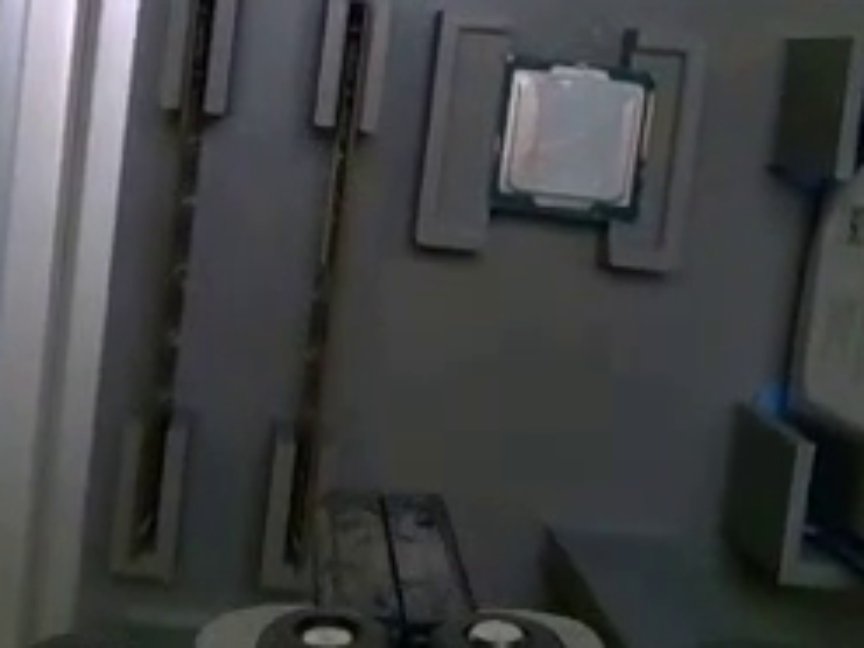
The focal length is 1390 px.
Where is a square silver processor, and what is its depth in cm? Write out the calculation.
Pixel: (575, 124)
Edges: (503, 128), (642, 148)
Size in pixels = √((642 − 503)² + (148 − 128)²) = 140 px
Real size ≈ 3.4 cm
Distance from the camera = focal length × real size / size in pixels = 1390 × 3.4 / 140 = 33.8 cm
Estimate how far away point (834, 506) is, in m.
0.312
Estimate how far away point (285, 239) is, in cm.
34.0
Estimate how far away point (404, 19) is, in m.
0.336
